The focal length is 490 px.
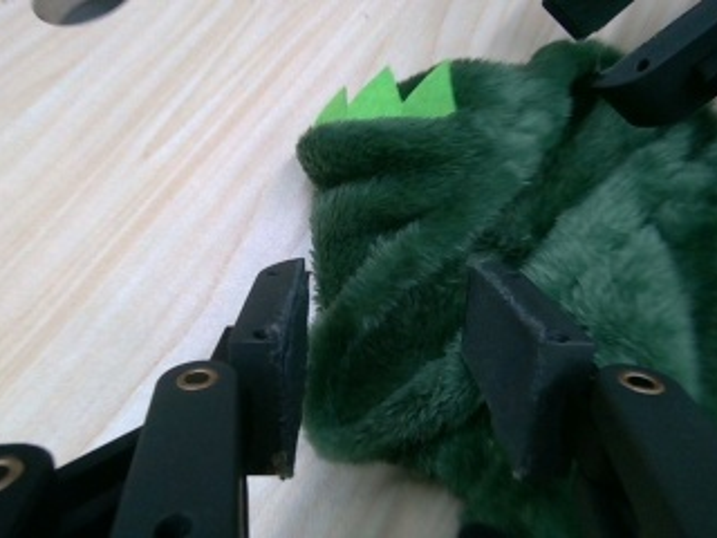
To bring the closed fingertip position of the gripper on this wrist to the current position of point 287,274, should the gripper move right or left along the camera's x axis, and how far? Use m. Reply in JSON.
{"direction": "left", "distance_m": 0.020}

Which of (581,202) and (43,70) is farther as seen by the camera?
(43,70)

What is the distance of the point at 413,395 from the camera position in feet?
0.359

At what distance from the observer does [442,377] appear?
99mm

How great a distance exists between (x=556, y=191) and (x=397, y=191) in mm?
42

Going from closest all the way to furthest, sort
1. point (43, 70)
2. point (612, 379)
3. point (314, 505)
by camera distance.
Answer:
point (612, 379) → point (314, 505) → point (43, 70)

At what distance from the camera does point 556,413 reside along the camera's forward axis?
73 mm

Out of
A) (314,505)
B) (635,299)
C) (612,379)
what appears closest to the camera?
(612,379)

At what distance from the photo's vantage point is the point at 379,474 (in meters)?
0.125

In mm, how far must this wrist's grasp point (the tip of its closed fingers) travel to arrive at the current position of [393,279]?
6

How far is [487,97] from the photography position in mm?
120

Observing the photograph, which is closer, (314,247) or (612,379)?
(612,379)

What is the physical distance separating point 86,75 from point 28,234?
7.6 cm

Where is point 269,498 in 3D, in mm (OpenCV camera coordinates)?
(-23, 59, 124)

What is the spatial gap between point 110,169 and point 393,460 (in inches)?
5.53

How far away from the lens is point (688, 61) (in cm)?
11.4

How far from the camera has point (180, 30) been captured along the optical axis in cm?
20.6

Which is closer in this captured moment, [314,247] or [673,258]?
[673,258]

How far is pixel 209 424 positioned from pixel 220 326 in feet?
0.288

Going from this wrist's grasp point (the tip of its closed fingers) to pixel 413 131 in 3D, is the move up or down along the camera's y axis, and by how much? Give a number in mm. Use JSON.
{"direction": "up", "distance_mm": 42}

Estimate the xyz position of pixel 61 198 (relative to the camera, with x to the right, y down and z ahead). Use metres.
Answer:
(-0.106, -0.025, 0.170)

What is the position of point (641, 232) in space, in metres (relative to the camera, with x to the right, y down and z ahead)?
(0.064, -0.008, 0.110)

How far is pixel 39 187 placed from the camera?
173 mm

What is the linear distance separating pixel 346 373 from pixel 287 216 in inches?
2.56

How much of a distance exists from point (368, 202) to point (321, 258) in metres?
0.021

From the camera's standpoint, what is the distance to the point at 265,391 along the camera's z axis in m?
0.075

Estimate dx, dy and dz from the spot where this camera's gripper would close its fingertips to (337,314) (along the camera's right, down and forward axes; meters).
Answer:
(-0.012, 0.003, 0.002)
